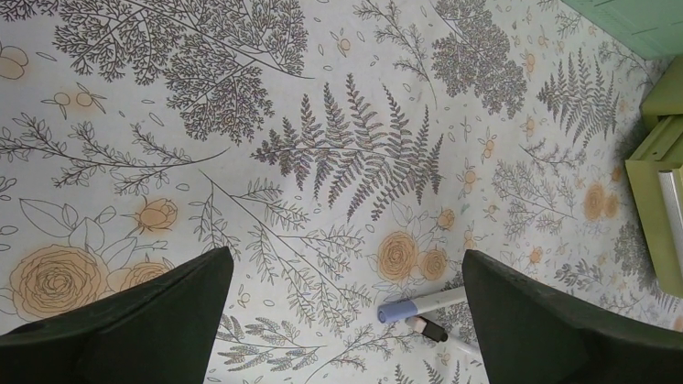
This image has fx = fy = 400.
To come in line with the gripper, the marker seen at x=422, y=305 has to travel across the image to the left.
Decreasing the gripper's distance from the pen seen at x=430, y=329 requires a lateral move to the right.
